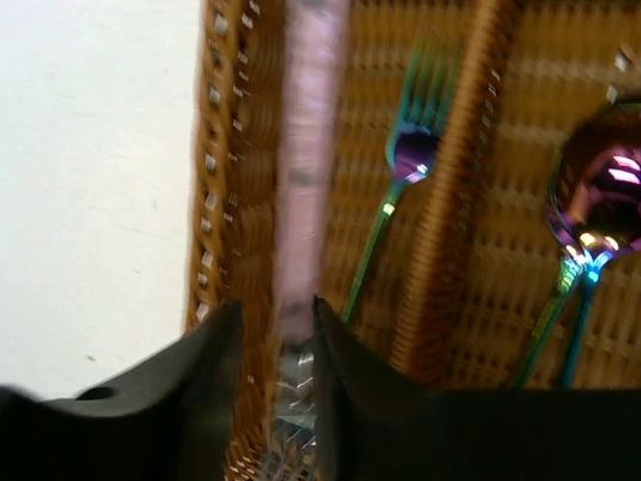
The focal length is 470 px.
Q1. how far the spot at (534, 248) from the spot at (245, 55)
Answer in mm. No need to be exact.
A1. 142mm

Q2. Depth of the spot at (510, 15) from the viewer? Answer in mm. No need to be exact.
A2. 163mm

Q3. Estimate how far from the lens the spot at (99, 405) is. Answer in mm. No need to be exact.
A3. 62mm

